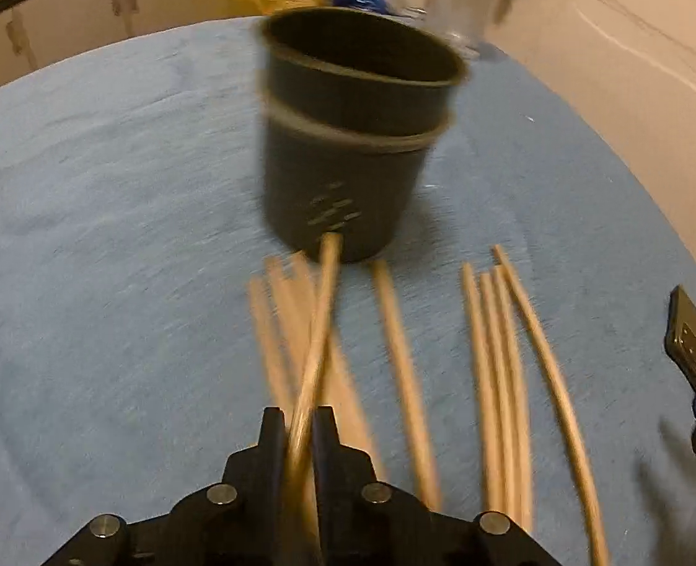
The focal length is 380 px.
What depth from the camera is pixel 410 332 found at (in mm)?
172

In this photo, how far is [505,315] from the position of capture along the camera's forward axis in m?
0.183

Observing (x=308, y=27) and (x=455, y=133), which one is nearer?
(x=308, y=27)

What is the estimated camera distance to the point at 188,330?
15.5 cm

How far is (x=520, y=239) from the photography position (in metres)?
0.220

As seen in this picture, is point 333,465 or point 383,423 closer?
point 333,465

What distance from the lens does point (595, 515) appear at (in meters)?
0.130

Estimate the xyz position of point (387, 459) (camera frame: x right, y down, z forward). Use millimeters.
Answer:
(17, 69, 139)

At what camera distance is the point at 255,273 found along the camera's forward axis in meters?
0.176

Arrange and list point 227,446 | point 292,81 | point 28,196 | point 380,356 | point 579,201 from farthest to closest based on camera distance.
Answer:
point 579,201 → point 28,196 → point 380,356 → point 227,446 → point 292,81

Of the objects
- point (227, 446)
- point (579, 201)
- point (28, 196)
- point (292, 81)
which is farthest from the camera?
point (579, 201)

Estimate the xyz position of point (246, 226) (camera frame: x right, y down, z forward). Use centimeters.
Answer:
(-5.2, -3.0, 19.1)

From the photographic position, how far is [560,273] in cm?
21.1

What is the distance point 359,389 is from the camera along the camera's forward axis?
154mm

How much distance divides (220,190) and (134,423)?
5.23 inches

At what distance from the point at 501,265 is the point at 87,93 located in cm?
36.1

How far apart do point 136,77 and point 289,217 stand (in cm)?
25.4

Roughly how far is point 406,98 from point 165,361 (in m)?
0.137

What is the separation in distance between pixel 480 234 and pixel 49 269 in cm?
24.3

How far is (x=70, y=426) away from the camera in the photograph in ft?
0.396

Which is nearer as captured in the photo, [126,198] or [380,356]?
[380,356]

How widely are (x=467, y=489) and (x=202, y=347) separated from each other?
0.418 ft

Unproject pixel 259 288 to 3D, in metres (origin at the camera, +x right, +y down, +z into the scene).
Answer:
(-0.040, 0.002, 0.172)
